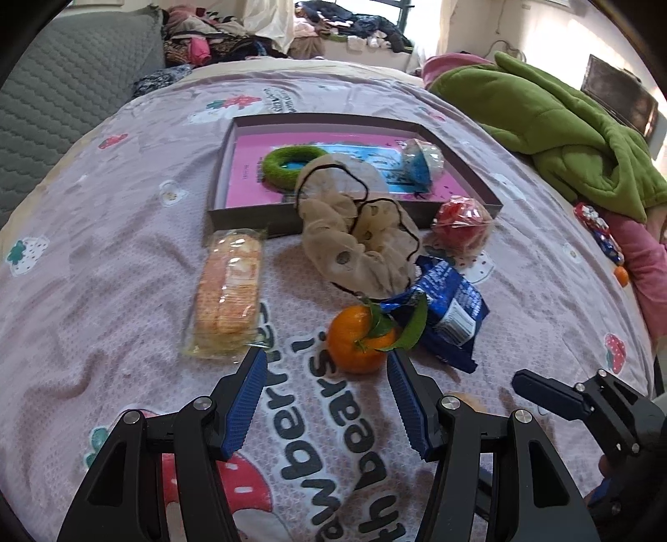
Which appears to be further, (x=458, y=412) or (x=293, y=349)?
(x=293, y=349)

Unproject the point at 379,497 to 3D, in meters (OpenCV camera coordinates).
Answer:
(0.025, 0.106, 0.095)

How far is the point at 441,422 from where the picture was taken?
2.79 inches

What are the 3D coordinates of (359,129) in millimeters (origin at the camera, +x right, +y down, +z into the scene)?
(47, -241, 342)

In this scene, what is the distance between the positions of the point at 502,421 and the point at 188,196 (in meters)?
0.291

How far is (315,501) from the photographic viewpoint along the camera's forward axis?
0.093 meters

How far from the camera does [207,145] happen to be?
286mm

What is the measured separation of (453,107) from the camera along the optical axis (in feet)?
1.673

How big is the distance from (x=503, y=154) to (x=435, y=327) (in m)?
0.513

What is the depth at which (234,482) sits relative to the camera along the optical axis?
0.095m

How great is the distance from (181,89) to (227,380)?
83.0 cm

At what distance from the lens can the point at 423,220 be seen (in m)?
0.225

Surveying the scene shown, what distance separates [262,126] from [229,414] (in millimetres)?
367

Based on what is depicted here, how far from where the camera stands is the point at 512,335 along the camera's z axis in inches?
6.38

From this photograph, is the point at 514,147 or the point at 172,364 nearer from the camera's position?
the point at 172,364

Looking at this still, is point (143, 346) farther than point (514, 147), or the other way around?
point (514, 147)

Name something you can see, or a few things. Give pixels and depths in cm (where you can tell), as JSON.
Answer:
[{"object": "blue-white wrapped ball", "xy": [421, 160], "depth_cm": 24.1}, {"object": "green ring", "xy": [288, 165]}, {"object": "strawberry-print quilt", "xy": [124, 271], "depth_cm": 15.7}, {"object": "red wrapped ball", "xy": [460, 220], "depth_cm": 17.3}, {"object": "green padded coat", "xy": [554, 129]}, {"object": "grey shallow box", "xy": [358, 121], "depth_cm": 33.7}]

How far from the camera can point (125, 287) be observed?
5.89 inches
